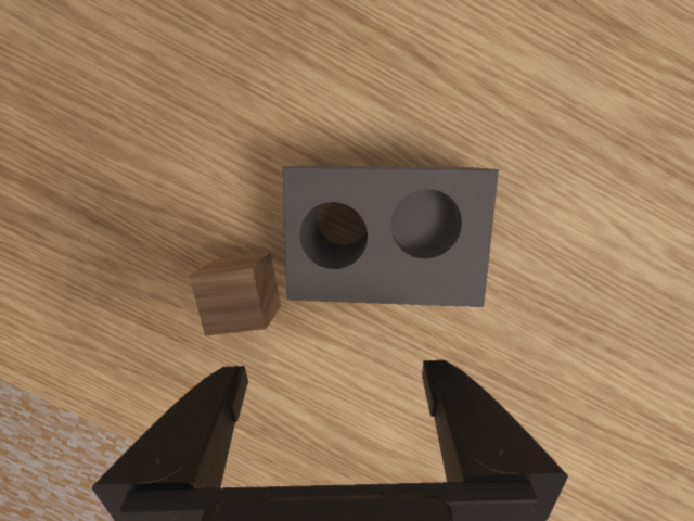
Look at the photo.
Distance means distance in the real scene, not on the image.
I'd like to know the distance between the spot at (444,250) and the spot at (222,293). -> 11 centimetres
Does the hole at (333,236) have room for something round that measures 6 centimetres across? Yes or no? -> No
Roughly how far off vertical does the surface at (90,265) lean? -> 90°
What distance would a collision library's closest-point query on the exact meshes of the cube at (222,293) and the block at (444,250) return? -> 2 centimetres
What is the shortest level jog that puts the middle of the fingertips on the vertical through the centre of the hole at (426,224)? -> 7 centimetres
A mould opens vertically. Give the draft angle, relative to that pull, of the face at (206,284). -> 90°
